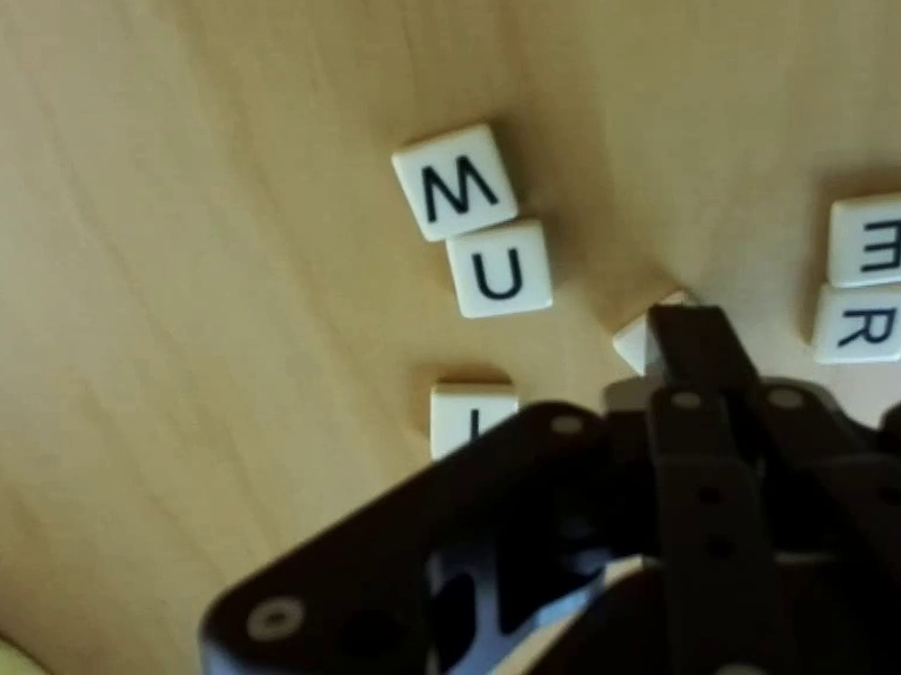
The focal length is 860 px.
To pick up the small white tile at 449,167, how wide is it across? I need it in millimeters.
18 mm

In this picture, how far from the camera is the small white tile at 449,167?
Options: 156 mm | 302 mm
156 mm

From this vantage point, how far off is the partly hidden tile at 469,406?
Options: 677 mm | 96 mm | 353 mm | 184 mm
184 mm

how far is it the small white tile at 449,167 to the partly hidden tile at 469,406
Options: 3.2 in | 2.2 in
2.2 in

